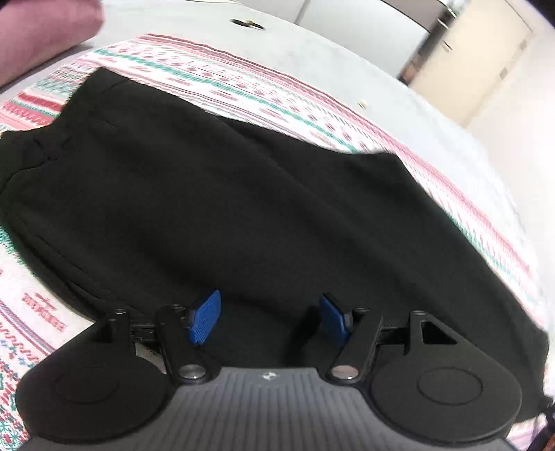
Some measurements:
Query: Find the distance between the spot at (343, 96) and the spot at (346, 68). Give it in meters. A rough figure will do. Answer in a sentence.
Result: In the real scene, the spot at (343, 96) and the spot at (346, 68) are separated by 0.29 m, point to point.
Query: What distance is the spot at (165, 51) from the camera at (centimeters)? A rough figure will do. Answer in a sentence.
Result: The spot at (165, 51) appears at a camera distance of 32 cm.
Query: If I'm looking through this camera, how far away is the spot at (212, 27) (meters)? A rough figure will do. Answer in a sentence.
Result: The spot at (212, 27) is at a depth of 0.48 m.
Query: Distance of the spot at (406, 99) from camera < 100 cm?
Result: yep
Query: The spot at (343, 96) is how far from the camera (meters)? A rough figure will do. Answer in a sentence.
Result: The camera is separated from the spot at (343, 96) by 0.44 m.
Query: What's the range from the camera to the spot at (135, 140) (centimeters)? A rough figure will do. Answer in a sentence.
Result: The camera is separated from the spot at (135, 140) by 18 cm.
